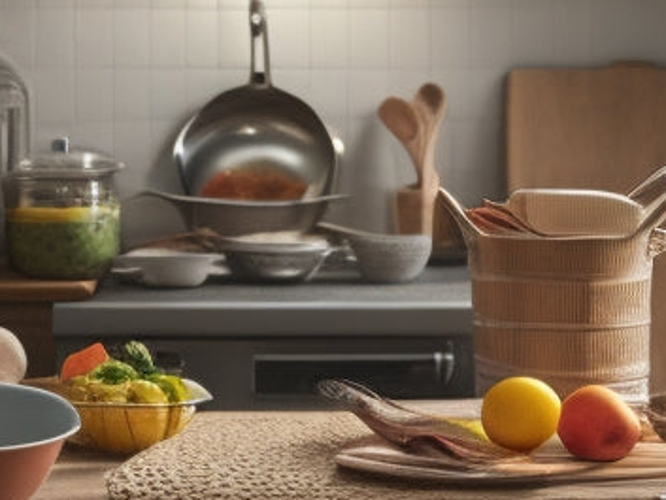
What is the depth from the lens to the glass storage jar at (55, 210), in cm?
383.0
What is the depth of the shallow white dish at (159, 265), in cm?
374.8
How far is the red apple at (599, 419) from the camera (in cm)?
199.5
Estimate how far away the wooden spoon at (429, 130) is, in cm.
409.4
